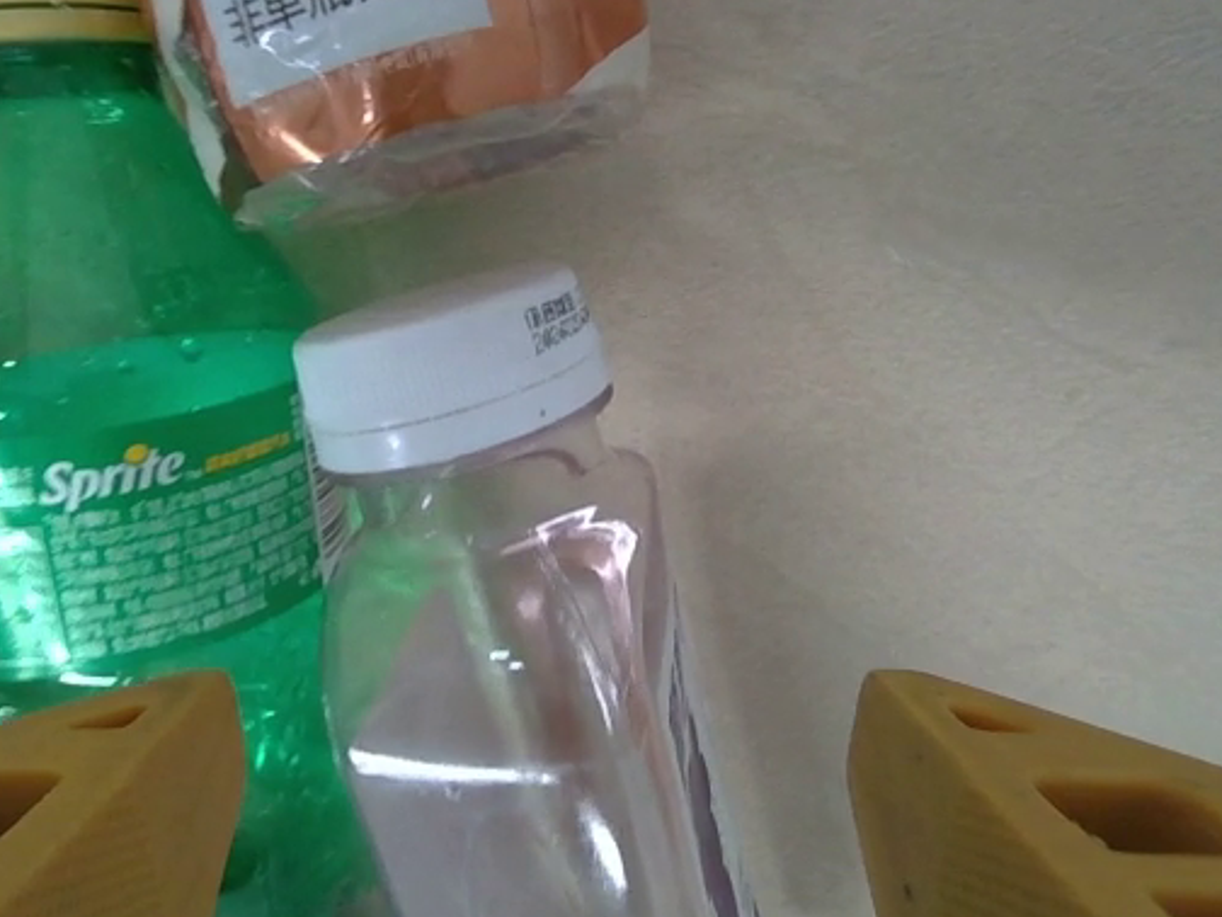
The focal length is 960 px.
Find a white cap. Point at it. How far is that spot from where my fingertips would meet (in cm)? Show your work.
Where the fingertips would meet: pixel (546, 714), depth ≈ 9.4 cm
White cap: pixel (457, 369), depth ≈ 11.1 cm
Forward = object depth − fingertip depth = 11.1 − 9.4 = 1.7 cm
Right of the fingertips ≈ -1.0 cm
Down from the fingertips ≈ -3.4 cm
Distance = √(forward² + right² + down²) = √(1.7² + (-1.0)² + (-3.4)²) = 3.9 cm
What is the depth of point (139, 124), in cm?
12.6
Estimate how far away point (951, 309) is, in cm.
15.2
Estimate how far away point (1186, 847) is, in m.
0.068
